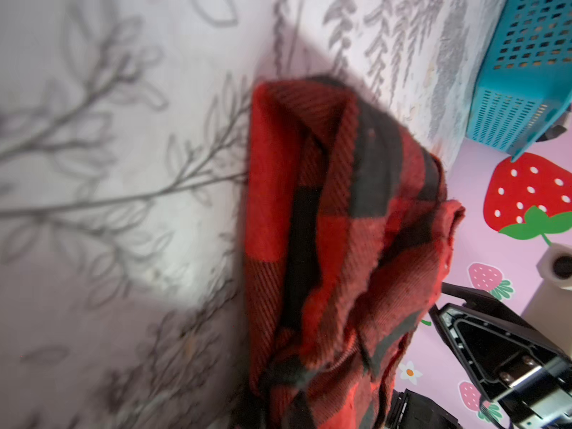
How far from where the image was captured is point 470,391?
638mm

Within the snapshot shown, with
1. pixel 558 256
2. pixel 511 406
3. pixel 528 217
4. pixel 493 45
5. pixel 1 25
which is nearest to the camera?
pixel 1 25

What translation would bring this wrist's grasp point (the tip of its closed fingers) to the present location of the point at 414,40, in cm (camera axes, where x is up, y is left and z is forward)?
(13.5, -6.9, 3.4)

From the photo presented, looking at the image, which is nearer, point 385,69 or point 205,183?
point 205,183

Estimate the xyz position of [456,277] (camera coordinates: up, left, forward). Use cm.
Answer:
(-15.6, -44.4, 64.6)

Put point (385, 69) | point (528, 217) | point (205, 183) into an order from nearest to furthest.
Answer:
point (205, 183)
point (385, 69)
point (528, 217)

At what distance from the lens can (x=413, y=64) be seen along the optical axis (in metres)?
0.136

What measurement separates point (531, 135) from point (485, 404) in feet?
1.464

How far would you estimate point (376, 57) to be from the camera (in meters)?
0.098

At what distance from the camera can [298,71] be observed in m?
0.064

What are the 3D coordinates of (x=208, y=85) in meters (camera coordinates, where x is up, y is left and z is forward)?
(0.023, 0.015, 0.045)

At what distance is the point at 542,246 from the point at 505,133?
0.263 meters

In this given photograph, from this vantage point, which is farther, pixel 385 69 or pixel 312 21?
pixel 385 69

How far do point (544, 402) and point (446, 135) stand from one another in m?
0.265

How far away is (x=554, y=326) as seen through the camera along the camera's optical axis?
201 mm

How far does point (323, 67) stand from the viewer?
0.237ft

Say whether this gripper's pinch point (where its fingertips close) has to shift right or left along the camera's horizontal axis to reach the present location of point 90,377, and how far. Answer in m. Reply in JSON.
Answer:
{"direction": "left", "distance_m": 0.031}

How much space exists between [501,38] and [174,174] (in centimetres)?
51.1

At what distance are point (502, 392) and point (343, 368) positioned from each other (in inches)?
8.22

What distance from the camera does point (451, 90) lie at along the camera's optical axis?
0.250 meters

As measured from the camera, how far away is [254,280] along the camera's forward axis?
0.213ft

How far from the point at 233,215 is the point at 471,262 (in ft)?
2.463

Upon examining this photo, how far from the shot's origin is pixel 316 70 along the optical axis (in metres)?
0.070

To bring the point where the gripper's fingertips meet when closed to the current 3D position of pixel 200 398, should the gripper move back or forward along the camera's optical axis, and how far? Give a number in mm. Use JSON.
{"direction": "back", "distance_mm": 21}

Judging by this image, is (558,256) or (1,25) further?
(558,256)

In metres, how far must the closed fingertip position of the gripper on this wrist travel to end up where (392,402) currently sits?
0.507

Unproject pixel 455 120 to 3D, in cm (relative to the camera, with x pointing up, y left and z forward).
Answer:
(12.2, -23.5, 35.1)
